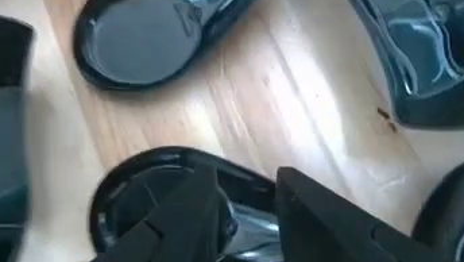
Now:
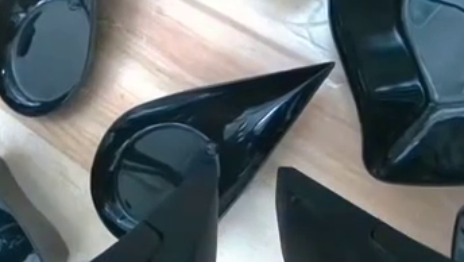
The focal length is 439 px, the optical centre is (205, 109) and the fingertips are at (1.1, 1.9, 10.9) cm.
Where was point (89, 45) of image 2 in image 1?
[187, 61]
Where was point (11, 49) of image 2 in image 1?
[112, 8]
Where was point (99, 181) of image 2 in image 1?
[111, 186]
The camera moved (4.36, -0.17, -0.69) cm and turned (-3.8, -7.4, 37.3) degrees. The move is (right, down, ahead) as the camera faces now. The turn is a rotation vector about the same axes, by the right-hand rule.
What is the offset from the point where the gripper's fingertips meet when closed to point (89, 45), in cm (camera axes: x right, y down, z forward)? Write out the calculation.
Same point in image 1: (187, 61)
Lens distortion: small
Without the rotation = (187, 61) rotated by (3.8, 7.4, -37.3) degrees = (205, 36)
Shift in x = 205 - 89 = 116 px
Pixels from centre = 205 - 205 = 0 px
Depth = (focal length · move right - pixels from centre · move ahead) / shift = (439 · 4.36 - 0 · (-0.69)) / 116 = (1914.04 - 0) / 116 = 1914.04 / 116 = 16.5 cm
Right of the camera = (x - centre x) · depth / focal length = (89 - 205) · 16.5 / 439 = -4.4 cm
Down from the camera = (y - centre y) · depth / focal length = (45 - 109) · 16.5 / 439 = -2.4 cm
Offset = (right, down, depth) - fingertips = (-4.4, -2.4, 16.5) - (1.1, 1.9, 10.9) = (-5.5, -4.3, 5.6) cm
Would the fingertips close on that exact spot? no
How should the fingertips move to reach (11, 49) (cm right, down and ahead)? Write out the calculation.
Same point in image 1: (112, 8)
Lens distortion: small
Without the rotation = (112, 8) rotated by (3.8, 7.4, -37.3) degrees = (115, 41)
Shift in x = 115 - 11 = 104 px
Pixels from centre = 115 - 205 = -90 px
Depth = (focal length · move right - pixels from centre · move ahead) / shift = (439 · 4.36 - (-90) · (-0.69)) / 104 = (1914.04 - 62.1) / 104 = 1851.94 / 104 = 17.8 cm
Right of the camera = (x - centre x) · depth / focal length = (11 - 205) · 17.8 / 439 = -7.9 cm
Down from the camera = (y - centre y) · depth / focal length = (49 - 109) · 17.8 / 439 = -2.4 cm
Offset = (right, down, depth) - fingertips = (-7.9, -2.4, 17.8) - (1.1, 1.9, 10.9) = (-9.0, -4.3, 6.9) cm
Would the fingertips close on that exact spot? no
